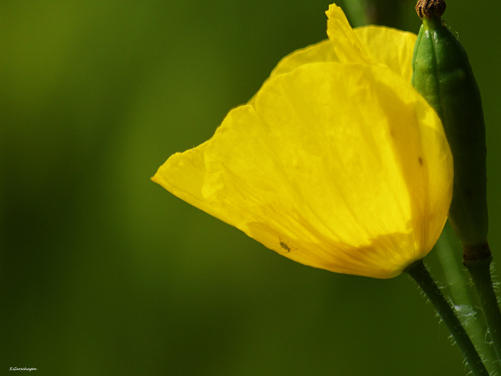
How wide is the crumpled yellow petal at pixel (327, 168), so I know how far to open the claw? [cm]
3.4 centimetres
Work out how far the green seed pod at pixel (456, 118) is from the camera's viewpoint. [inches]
3.9 inches
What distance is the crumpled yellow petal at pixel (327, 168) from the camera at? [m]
0.106 metres
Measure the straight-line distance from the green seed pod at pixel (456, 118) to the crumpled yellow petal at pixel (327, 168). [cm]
1.6 centimetres
